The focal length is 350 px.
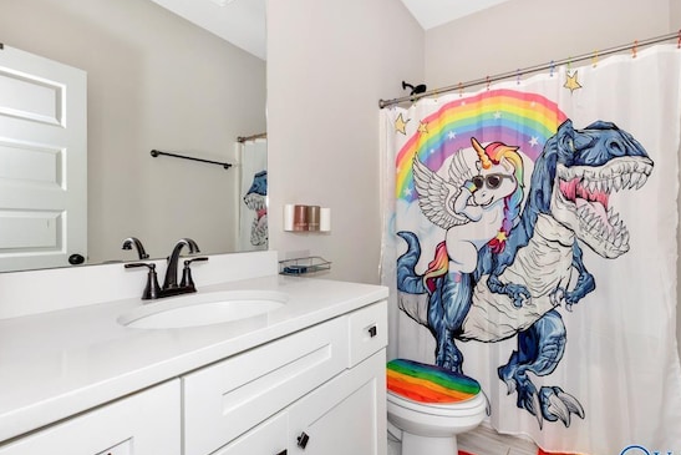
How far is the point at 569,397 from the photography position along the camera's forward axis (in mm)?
1555

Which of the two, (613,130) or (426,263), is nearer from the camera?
(613,130)

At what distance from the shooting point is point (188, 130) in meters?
1.21

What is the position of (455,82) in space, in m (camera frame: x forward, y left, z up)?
(2.46, -0.81, 1.02)

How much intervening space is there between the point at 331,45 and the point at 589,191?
53.4 inches

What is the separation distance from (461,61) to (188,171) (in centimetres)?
207

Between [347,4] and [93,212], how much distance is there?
1580 millimetres

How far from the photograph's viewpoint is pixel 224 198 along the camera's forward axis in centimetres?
131

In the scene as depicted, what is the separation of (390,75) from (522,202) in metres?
1.13

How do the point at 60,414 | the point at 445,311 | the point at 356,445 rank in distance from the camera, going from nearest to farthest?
the point at 60,414
the point at 356,445
the point at 445,311

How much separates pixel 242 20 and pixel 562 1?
1.95m

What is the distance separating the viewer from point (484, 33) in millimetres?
2331

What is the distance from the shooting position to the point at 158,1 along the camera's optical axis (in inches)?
44.6

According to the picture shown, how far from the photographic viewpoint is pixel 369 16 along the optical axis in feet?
6.50

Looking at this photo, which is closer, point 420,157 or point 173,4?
point 173,4

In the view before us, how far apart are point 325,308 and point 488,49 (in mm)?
2249

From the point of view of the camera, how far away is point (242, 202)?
1.35 meters

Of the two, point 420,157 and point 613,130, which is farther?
point 420,157

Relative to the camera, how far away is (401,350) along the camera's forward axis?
2003 mm

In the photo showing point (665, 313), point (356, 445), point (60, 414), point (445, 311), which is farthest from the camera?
point (445, 311)

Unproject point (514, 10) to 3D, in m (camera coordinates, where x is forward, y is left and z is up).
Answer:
(2.22, -1.13, 1.40)

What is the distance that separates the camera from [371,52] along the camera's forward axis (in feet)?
6.58

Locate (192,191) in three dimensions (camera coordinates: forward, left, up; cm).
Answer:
(122, 51, 12)
